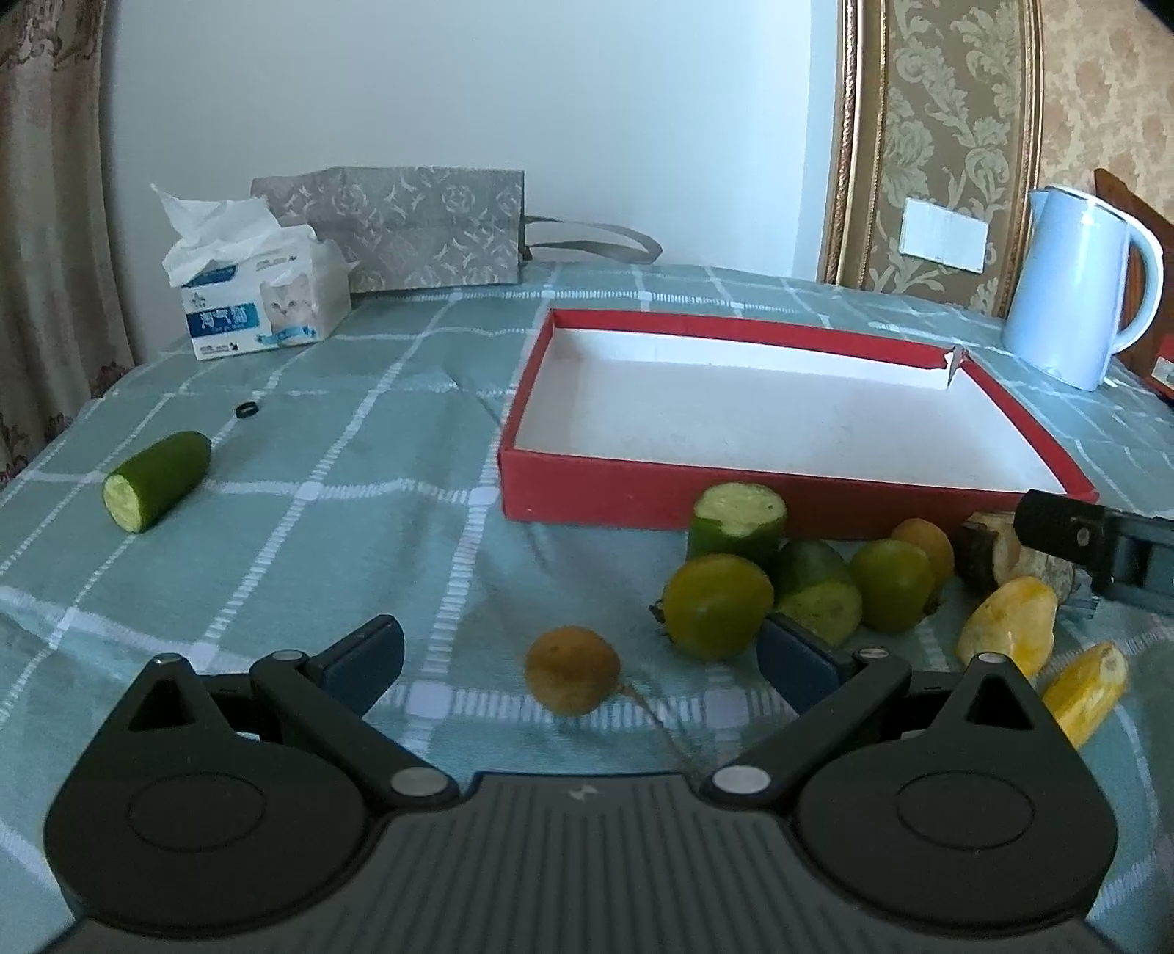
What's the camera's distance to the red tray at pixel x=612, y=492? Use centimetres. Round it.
Close to 21 centimetres.

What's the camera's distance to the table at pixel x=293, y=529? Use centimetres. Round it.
Close to 22 centimetres.

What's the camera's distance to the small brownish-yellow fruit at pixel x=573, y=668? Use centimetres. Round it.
Close to 14 centimetres.

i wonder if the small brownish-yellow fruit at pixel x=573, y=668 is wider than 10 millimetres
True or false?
True.

